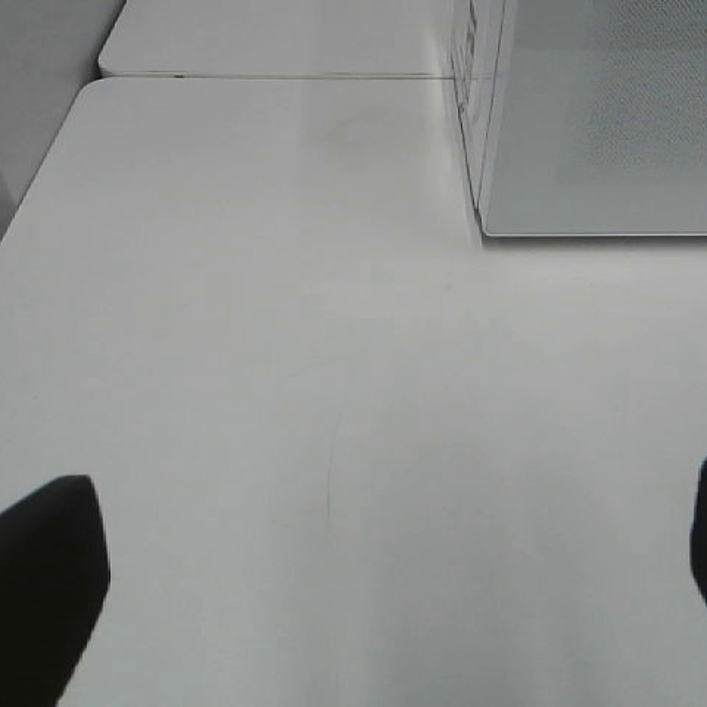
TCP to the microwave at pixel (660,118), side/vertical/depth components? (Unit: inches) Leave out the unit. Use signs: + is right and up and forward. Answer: 6.9, 1.1, 14.7
